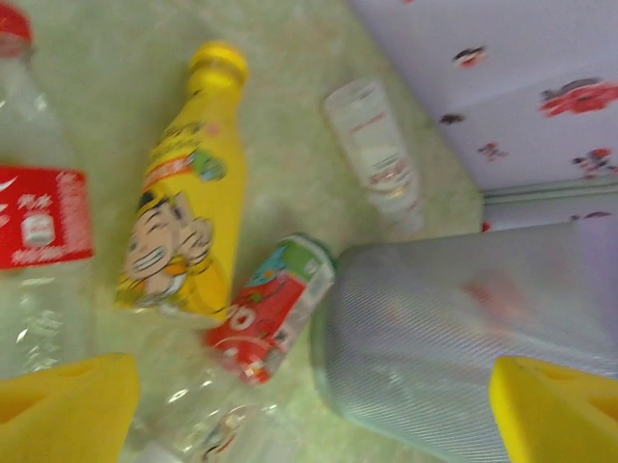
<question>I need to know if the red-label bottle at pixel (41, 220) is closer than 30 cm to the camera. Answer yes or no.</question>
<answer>yes</answer>
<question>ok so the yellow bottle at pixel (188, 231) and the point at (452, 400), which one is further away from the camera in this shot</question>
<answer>The point at (452, 400), I'd say.</answer>
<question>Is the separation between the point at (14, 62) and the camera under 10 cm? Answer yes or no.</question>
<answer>no</answer>
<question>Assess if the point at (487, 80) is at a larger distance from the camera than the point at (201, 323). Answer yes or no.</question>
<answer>yes</answer>
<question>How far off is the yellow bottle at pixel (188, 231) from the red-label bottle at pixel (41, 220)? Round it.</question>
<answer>Roughly 7 cm.</answer>
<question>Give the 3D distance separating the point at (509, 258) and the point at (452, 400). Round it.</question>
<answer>Just about 12 cm.</answer>
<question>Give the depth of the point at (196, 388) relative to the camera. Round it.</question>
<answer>It's roughly 29 cm from the lens.</answer>
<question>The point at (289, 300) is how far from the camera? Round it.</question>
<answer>It's about 30 cm away.</answer>
